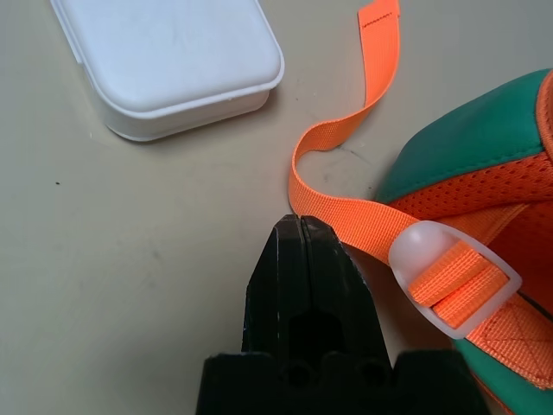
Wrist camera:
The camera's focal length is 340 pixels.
Find the distance between point (352, 63) and the camera. Tell me briefly.
Answer:
I'd say 21.4 centimetres.
Guess how far point (204, 57) is from the lens. Tell me briefly.
Answer:
14.9 centimetres or so.
Depth ordering question: point (396, 21) in front of point (438, 141) relative to the camera? (yes/no)
Answer:
no
Kindly provide the distance between point (352, 63) and point (204, 57). Tell me briefly.
Answer:
I get 10.7 centimetres.
How long would a straight line from point (438, 141) to point (63, 160) be? Tell me briefly.
Answer:
I get 16.0 centimetres.
please estimate depth for point (63, 160)
Tell me briefly.
Answer:
13.8 centimetres from the camera.
Nearer to camera: point (320, 94), or point (352, 288)? Tell me briefly.
Answer:
The closer one is point (352, 288).
Please give distance of point (320, 94) from point (396, 21). Tell me briefly.
Answer:
Looks like 7.8 centimetres.
